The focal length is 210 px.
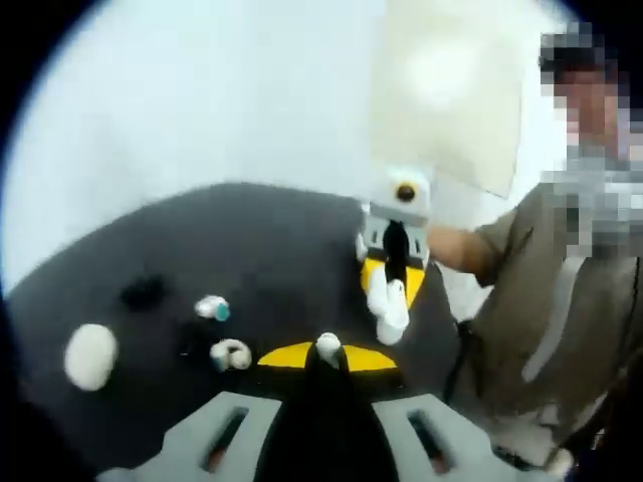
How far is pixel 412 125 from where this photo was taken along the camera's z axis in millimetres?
581

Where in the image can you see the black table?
(281, 241)

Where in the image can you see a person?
(563, 261)

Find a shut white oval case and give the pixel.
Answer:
[90, 355]

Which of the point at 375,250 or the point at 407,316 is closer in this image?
the point at 407,316

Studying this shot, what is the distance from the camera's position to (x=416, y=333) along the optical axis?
0.175 meters

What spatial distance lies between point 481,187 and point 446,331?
696 millimetres

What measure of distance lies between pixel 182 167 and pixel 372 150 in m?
0.625

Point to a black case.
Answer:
[144, 293]

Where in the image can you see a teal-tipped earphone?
[212, 308]

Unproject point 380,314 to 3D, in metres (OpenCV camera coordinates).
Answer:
(0.039, 0.050, 0.150)

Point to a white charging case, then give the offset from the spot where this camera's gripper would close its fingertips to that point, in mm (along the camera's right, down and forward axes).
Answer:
[388,303], offset (49, -8, 31)

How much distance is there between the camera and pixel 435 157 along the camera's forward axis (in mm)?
612

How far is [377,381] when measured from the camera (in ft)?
0.220

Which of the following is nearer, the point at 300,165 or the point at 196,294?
the point at 196,294

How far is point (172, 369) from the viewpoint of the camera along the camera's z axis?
4.09 inches

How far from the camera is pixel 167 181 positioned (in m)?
0.481

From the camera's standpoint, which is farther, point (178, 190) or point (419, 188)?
point (178, 190)

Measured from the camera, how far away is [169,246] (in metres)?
0.258

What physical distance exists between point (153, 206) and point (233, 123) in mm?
460

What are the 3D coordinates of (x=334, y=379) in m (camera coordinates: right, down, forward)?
(0.005, 0.090, 0.127)

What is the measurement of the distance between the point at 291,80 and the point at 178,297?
763mm

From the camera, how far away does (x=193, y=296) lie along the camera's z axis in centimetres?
18.0
